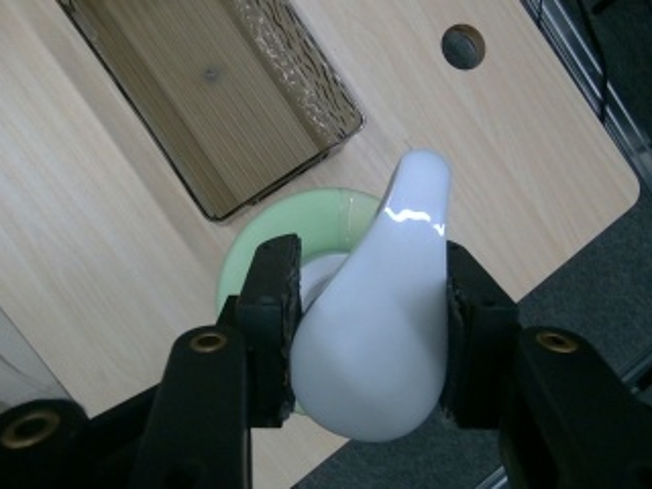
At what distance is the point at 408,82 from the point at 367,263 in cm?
40.8

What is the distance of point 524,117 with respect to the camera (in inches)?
18.66

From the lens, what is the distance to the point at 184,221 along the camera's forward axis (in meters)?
0.416

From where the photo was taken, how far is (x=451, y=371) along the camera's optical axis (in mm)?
85

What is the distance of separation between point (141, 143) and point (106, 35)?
0.347 feet

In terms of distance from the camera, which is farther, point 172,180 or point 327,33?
point 327,33

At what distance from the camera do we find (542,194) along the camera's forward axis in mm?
475

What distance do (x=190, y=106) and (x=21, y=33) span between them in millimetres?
164

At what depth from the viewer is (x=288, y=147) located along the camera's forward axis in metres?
0.434

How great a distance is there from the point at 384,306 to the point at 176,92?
395 millimetres

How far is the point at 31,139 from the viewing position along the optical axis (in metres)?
0.397

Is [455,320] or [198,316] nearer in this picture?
[455,320]

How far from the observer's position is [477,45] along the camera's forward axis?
47.5 cm

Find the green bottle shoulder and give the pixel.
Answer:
(329, 219)

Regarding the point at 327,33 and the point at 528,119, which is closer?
the point at 327,33

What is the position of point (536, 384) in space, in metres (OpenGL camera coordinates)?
(0.030, -0.020, -0.063)

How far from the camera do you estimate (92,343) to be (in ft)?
1.318

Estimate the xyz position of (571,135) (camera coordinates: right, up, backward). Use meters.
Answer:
(0.266, 0.118, -0.482)
